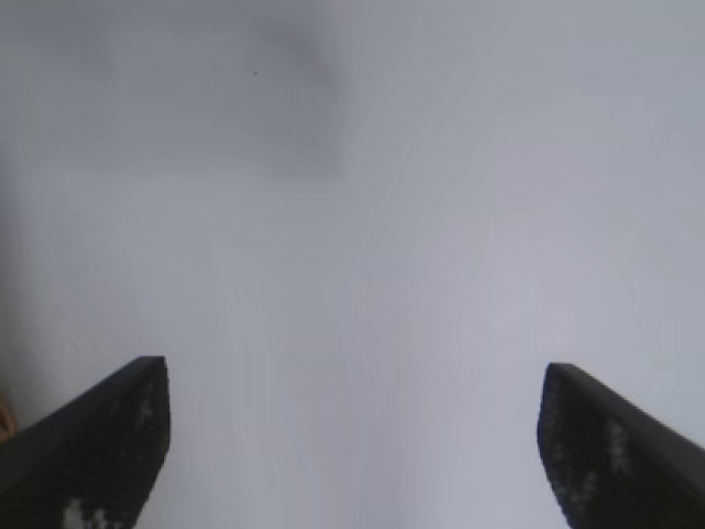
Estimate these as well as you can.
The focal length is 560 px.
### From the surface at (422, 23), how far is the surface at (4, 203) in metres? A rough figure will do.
0.20 m.

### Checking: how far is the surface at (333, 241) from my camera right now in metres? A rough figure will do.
0.26 m.

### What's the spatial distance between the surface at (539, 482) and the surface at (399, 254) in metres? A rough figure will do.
0.14 m.

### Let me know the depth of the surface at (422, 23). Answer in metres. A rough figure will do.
0.24 m.

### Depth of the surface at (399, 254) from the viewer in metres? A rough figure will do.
0.26 m.

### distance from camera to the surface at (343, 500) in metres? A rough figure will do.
0.29 m.

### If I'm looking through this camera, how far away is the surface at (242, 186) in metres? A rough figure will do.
0.26 m.

